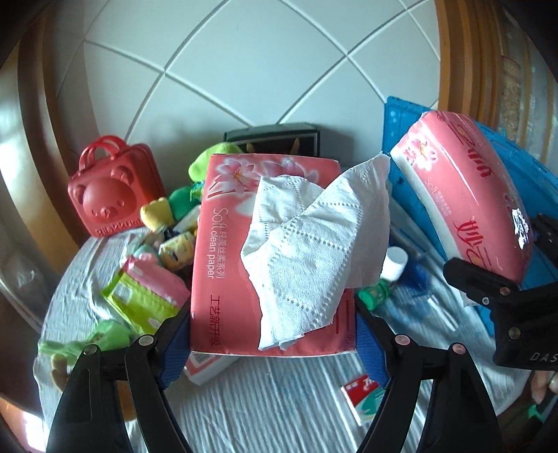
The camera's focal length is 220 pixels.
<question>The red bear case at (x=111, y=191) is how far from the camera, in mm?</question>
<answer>440</answer>
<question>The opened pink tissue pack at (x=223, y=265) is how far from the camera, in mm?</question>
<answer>100</answer>
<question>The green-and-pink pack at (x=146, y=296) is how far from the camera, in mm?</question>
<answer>272</answer>
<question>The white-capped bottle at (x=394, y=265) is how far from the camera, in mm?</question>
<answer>316</answer>
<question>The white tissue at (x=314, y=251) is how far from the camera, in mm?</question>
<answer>81</answer>
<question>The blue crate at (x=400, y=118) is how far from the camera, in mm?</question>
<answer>385</answer>
